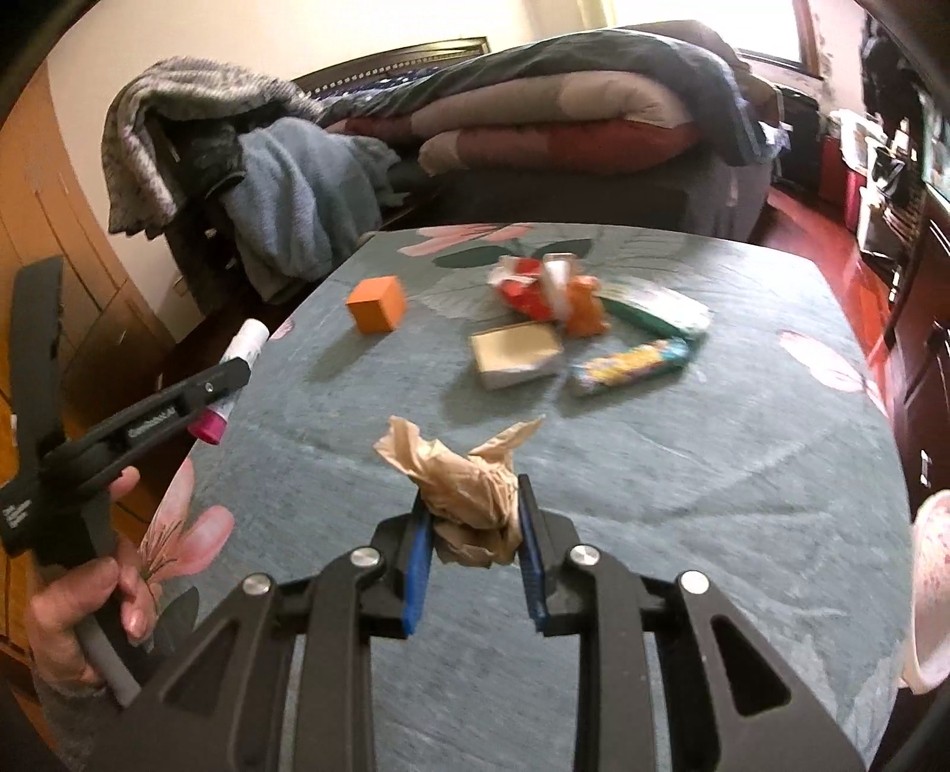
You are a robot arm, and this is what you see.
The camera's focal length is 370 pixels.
With axes x right, y down, z forward, give the vector in cm that goes from the camera to the green-white packet.
[13.0, -6.0, 23.1]
Give the position of the colourful candy tube in the camera frame (x right, y down, z forward), in cm.
[9.4, -1.9, 21.0]
quick one: x, y, z of the red-orange wrapper from the camera in cm? axes x right, y down, z forward.
[4.6, -6.7, 23.2]
How many cm is the crumpled brown paper ball from the camera along each axis? The axes are x right, y down, z forward; give signed x, y, z.
[-0.2, 2.5, 9.6]
